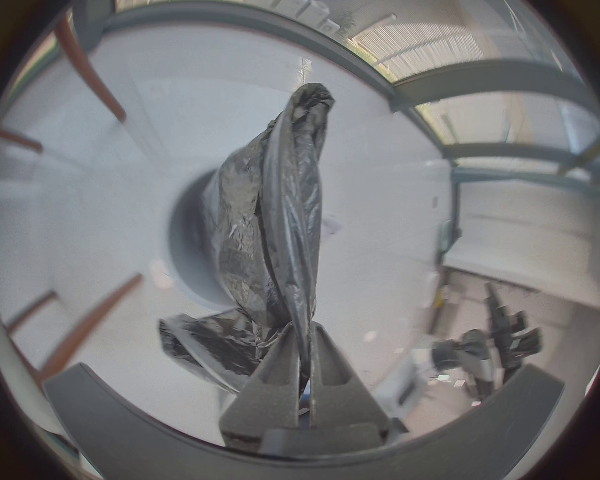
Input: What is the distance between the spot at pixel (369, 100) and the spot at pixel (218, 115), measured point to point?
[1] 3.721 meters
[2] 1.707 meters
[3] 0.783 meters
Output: [3] 0.783 meters
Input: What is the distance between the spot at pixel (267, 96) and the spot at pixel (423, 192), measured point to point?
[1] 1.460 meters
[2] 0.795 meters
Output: [1] 1.460 meters
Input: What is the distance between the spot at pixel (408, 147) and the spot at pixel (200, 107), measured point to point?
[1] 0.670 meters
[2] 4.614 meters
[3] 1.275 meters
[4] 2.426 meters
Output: [3] 1.275 meters
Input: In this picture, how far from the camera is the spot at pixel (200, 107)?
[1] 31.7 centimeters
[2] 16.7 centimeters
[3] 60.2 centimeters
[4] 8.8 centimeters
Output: [1] 31.7 centimeters
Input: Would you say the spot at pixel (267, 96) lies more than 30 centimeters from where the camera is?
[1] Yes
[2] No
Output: [1] Yes
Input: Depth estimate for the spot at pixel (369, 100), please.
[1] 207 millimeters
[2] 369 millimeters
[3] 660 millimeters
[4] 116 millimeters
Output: [3] 660 millimeters
